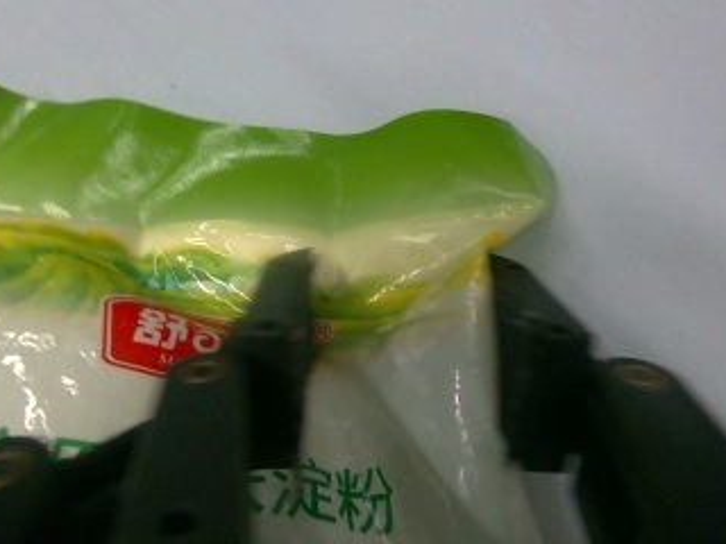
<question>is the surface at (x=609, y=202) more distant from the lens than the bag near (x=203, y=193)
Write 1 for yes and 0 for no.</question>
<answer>1</answer>
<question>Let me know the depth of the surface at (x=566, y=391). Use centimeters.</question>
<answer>7.6 centimeters</answer>
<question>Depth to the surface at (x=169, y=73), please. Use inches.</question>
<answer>5.8 inches</answer>
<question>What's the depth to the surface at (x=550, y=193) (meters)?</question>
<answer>0.126 meters</answer>
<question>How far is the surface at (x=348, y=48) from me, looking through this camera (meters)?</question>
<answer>0.149 meters</answer>
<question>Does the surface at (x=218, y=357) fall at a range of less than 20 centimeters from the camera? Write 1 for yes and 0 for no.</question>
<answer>1</answer>
